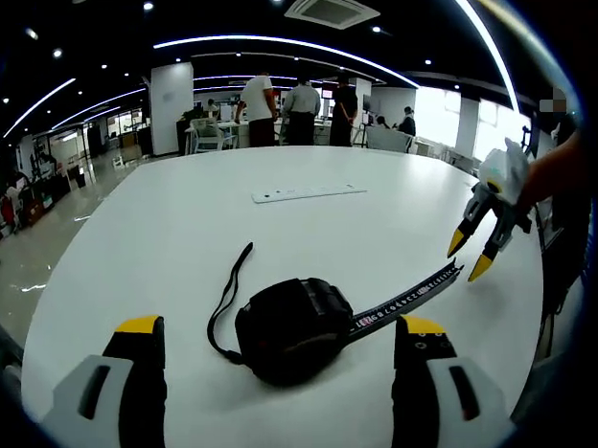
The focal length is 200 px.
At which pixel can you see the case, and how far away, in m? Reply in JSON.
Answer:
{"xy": [292, 329], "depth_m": 0.106}

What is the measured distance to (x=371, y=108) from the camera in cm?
398.6

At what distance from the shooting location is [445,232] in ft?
1.198

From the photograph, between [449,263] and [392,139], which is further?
[392,139]

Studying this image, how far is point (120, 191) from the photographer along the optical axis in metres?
0.437

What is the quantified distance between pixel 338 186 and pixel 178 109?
17.749 feet

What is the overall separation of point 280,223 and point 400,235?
221 millimetres

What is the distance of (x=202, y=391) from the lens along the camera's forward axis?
0.111 meters

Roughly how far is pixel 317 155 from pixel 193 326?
80.6 centimetres

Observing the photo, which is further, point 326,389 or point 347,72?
point 347,72

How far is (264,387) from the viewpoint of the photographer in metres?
0.125

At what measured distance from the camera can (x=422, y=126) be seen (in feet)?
15.468

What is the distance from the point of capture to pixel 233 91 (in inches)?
209.58

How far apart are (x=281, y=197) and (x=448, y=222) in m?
0.419

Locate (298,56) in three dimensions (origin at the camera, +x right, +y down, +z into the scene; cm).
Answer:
(6.3, -440.5, 393.2)

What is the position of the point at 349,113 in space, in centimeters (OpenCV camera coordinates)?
(77.6, -166.7, 265.9)

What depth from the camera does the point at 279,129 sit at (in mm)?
3038

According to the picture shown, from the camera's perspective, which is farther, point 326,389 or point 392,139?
point 392,139
